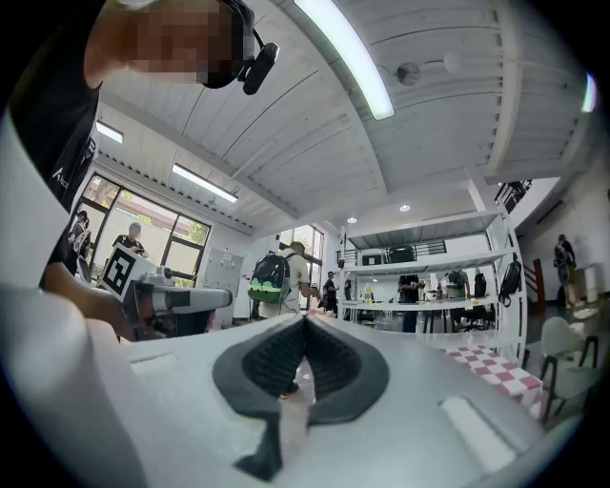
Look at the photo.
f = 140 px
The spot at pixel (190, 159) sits 207.6 cm from the camera.
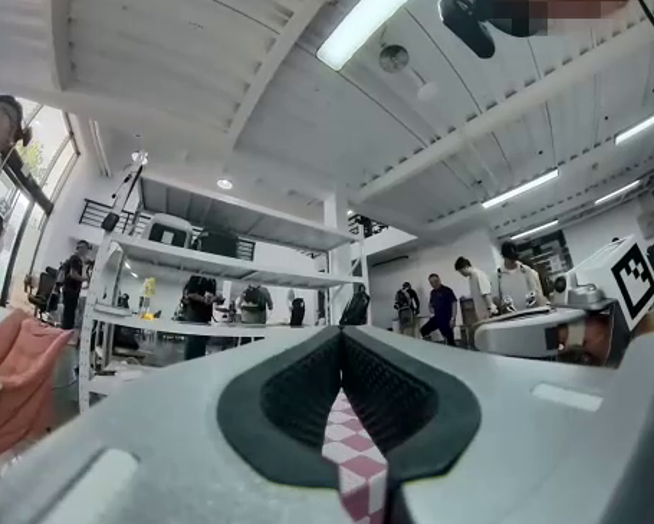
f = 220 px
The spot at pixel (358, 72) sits 146.9 cm from the camera.
